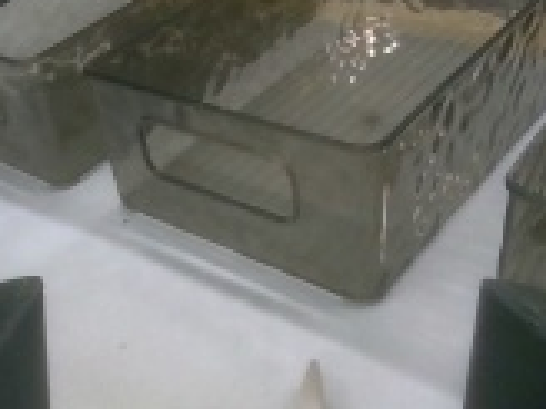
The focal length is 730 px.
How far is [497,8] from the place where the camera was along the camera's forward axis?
47.9 centimetres

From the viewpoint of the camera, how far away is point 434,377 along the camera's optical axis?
269mm

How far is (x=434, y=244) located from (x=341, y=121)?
0.115 metres

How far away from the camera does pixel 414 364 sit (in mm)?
276

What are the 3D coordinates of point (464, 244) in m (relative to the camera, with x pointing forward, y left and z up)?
(0.329, -0.083, -0.018)

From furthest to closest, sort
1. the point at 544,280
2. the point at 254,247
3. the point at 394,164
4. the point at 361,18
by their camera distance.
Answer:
the point at 361,18, the point at 254,247, the point at 394,164, the point at 544,280

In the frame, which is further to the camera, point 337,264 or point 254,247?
point 254,247

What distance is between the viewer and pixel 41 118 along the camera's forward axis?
14.37 inches

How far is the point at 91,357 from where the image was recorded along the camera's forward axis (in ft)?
0.945

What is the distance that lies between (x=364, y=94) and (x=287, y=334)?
0.194 metres

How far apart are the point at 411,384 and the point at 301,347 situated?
44mm

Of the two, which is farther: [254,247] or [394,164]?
[254,247]

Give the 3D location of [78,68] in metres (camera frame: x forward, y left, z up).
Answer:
(0.371, 0.101, 0.070)

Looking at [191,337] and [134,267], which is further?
[134,267]

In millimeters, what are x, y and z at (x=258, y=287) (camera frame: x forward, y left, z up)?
(316, 7, -37)

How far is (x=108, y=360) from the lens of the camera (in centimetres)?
28.6

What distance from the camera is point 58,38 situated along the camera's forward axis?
54.1 centimetres

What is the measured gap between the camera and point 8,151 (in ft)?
1.312

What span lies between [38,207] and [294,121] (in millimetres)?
152

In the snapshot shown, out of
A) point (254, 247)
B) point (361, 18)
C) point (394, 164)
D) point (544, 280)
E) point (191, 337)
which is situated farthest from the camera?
point (361, 18)

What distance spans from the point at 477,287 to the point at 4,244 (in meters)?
0.225

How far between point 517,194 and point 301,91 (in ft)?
0.772

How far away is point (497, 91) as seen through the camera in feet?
1.095
